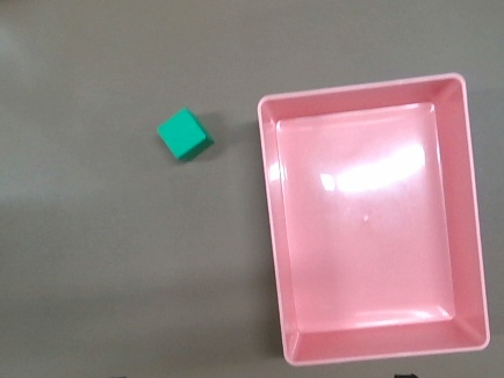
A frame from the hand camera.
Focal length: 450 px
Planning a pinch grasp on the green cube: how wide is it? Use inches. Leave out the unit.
2.0
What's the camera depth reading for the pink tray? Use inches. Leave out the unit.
24.3
